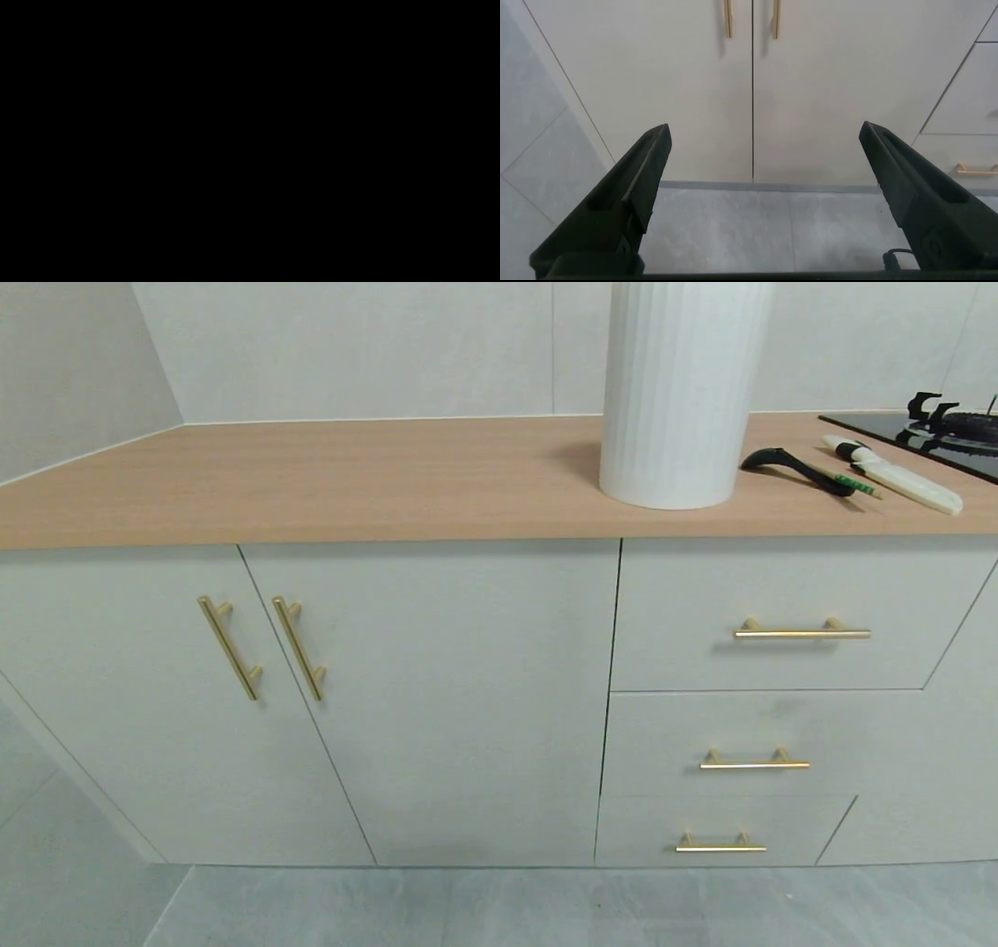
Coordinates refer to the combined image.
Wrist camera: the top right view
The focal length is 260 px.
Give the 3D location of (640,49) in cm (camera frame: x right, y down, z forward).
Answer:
(-20.4, -17.6, 47.4)

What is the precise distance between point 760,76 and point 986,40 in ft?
1.313

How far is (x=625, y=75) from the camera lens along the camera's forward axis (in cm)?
51.3

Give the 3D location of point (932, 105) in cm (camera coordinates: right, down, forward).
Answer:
(39.3, -8.1, 54.0)

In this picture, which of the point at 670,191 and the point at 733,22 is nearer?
the point at 733,22

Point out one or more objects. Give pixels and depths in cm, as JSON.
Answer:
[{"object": "double cabinet doors", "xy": [753, 85], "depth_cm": 52.1}]

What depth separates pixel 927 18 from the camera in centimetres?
41.7

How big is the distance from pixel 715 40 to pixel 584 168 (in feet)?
1.597

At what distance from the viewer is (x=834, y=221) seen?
78.7 centimetres

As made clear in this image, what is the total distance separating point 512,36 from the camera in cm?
46.2

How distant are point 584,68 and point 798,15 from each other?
0.430 m

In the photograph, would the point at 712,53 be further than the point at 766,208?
No

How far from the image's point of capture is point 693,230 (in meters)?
0.771

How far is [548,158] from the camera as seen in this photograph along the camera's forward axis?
1.784 feet

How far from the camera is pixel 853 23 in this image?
0.426m

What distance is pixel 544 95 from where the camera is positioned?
0.526 metres

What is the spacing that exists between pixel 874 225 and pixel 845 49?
569mm

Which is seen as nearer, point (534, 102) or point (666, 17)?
point (666, 17)
